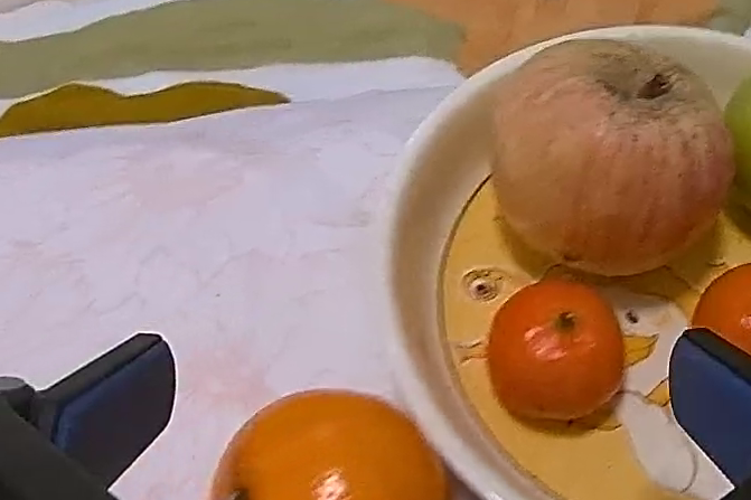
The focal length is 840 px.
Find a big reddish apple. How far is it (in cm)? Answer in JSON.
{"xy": [611, 156], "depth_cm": 21.4}
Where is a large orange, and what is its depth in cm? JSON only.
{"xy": [331, 486], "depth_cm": 17.1}
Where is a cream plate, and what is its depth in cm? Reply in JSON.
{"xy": [426, 262], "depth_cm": 25.5}
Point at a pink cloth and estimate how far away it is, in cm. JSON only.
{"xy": [46, 228], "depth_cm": 28.1}
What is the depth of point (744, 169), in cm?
25.0
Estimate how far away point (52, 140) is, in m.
0.32
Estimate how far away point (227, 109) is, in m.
0.57
